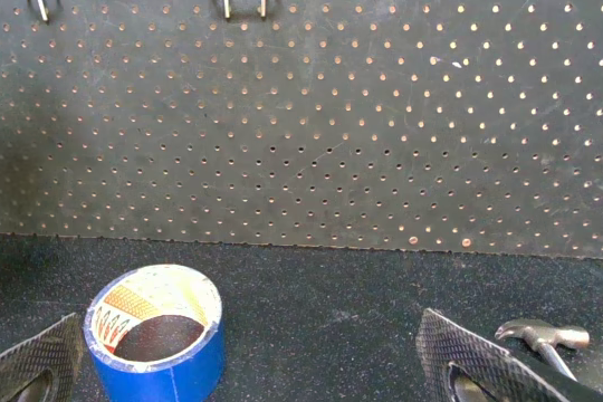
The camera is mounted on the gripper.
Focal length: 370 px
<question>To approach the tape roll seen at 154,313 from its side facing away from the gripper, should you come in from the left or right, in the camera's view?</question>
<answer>left</answer>
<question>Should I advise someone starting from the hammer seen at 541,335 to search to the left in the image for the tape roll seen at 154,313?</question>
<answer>yes</answer>
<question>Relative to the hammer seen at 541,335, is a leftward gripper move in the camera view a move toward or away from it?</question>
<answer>away from</answer>
